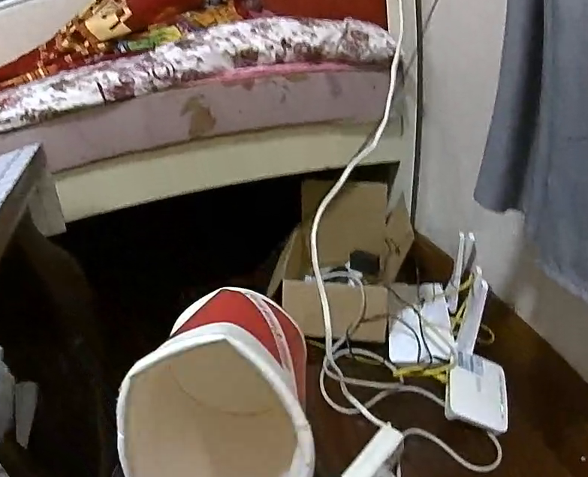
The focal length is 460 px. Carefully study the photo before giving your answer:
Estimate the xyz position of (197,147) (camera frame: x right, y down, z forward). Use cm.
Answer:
(-16.9, -17.2, 83.0)

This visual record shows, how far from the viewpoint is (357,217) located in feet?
3.41

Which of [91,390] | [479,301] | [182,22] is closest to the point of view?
[91,390]

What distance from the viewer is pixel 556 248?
48.4cm

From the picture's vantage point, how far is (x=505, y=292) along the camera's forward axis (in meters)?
0.84

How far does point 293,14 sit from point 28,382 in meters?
1.24

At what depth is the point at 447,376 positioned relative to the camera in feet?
2.30

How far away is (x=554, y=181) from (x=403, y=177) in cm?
56.1

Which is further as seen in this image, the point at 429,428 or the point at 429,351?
the point at 429,351

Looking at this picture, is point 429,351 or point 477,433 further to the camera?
point 429,351

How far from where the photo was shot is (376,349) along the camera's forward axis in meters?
0.83

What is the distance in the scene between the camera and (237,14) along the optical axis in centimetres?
145.1

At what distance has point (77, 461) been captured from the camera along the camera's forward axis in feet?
1.65

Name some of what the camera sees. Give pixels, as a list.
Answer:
- cardboard box (351, 278)

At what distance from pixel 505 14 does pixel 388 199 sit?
0.51 metres

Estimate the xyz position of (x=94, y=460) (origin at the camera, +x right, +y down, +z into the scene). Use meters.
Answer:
(-0.257, 0.282, 0.506)

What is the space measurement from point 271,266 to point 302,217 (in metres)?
0.15

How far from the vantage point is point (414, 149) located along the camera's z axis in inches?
40.07
